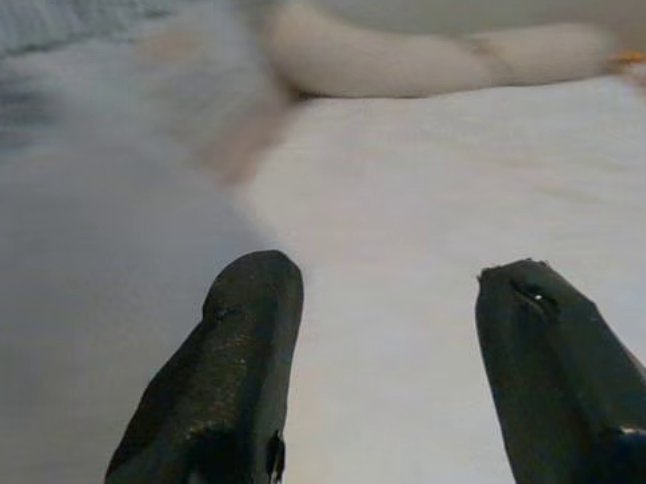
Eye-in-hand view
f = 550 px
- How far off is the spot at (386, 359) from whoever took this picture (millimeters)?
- About 436 millimetres
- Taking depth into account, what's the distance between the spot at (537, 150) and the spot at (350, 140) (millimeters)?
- About 295 millimetres
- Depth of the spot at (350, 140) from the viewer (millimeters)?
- About 898 millimetres
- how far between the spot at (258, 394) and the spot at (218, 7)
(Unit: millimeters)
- About 966 millimetres
